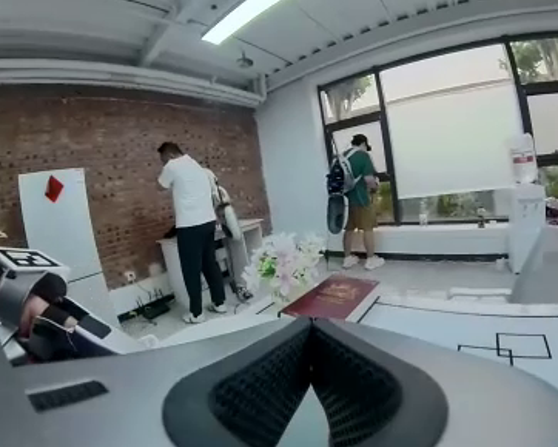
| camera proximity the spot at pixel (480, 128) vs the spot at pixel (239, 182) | the spot at pixel (480, 128) |
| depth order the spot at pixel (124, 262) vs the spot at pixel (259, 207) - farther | the spot at pixel (259, 207) |
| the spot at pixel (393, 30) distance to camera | 6.6 ft |
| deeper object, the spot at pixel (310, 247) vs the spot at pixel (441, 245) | the spot at pixel (441, 245) |
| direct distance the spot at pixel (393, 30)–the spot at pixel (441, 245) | 8.8 ft |
